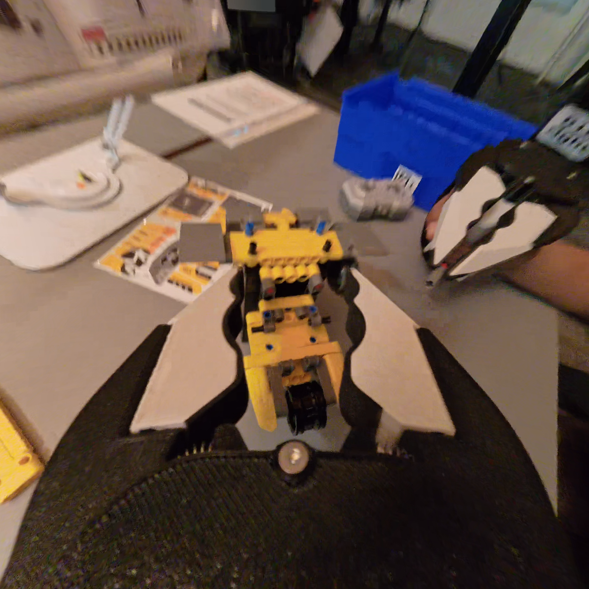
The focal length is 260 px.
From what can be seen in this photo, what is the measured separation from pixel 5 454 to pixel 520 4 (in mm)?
1890

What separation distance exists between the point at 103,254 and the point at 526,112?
495.1 centimetres

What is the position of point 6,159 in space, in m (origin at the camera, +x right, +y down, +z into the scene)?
(-0.381, -0.180, 0.348)

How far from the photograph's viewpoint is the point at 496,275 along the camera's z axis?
35.9cm

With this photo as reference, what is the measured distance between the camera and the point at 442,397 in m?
0.07

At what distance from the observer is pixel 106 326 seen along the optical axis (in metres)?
0.24

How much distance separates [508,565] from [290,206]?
38.6 cm

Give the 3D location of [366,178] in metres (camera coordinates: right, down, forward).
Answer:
(0.127, -0.204, 0.449)

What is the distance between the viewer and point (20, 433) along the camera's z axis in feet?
0.61

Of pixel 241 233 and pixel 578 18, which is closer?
pixel 241 233

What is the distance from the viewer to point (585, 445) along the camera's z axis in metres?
0.24

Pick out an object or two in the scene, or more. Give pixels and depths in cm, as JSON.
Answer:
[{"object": "blue bin", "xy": [424, 135], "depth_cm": 34.7}, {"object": "yellow brick-built vehicle model", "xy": [290, 338], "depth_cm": 16.9}, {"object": "printed instruction sheet", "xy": [163, 248], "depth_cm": 30.5}, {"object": "white tray", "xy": [72, 198], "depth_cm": 31.1}, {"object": "black wheel", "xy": [305, 410], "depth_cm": 15.2}, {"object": "grey table", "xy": [72, 335], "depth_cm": 23.5}]

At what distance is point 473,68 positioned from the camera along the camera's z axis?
1.20 m

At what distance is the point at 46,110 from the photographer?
0.638ft

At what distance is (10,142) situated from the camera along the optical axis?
0.37 metres

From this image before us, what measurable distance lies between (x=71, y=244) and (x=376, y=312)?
1.104 ft

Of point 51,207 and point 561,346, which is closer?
point 51,207

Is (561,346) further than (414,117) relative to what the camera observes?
Yes
